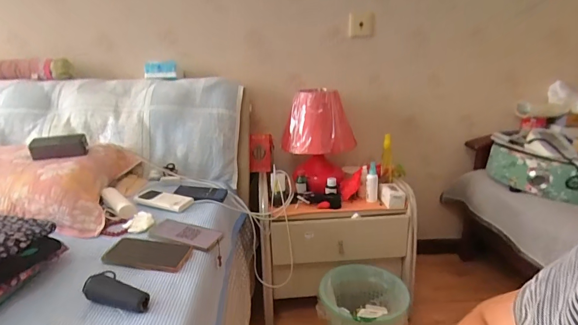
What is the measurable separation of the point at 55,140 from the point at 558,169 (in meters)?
1.44

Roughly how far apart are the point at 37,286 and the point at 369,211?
2.865 ft

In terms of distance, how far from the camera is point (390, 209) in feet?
3.71

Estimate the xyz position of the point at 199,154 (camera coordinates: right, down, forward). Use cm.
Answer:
(-29.5, -2.7, 116.2)

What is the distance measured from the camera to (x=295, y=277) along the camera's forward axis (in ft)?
3.79

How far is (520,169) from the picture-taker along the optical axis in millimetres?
1156

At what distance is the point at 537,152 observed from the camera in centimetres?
113.9

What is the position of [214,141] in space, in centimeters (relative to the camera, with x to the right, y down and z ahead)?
(-23.9, -6.7, 113.3)

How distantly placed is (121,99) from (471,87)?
4.410ft

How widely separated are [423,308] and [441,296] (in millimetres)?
311

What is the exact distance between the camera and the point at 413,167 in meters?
1.49

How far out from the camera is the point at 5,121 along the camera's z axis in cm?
107.7

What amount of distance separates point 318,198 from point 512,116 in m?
0.93

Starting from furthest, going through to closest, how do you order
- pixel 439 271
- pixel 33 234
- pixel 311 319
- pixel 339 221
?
pixel 439 271 > pixel 311 319 > pixel 339 221 > pixel 33 234

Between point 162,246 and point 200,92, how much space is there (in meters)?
0.65

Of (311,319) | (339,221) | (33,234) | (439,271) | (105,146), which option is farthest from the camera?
(439,271)

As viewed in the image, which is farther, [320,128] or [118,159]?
[320,128]

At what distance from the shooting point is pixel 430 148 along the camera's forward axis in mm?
1487

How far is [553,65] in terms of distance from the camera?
138.2 cm

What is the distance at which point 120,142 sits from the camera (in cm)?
110.9

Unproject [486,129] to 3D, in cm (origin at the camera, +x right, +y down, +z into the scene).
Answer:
(84.1, -13.9, 149.9)

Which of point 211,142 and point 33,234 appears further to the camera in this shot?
point 211,142

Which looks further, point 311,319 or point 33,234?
point 311,319
